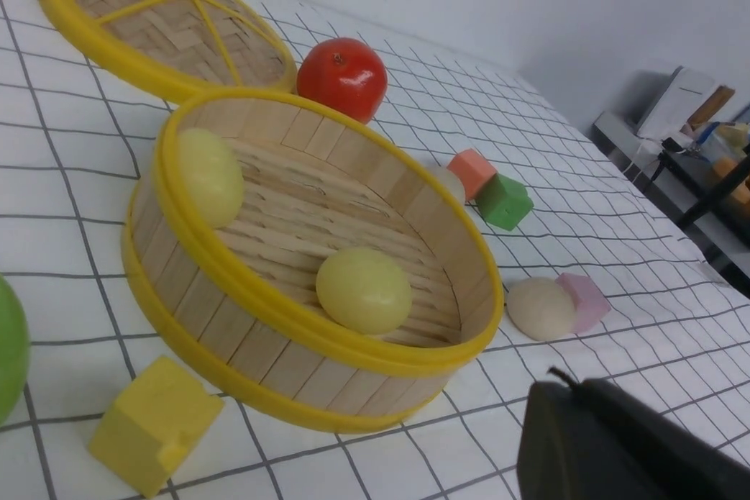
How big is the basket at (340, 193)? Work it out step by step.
Actual span ≈ 18.2 cm
Opposite edges: (154, 165), (458, 367)
Apparent span = sqrt((458 - 154)^2 + (367 - 165)^2) = 365 px
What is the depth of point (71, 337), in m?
0.30
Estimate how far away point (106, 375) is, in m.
0.29
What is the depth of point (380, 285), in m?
0.34
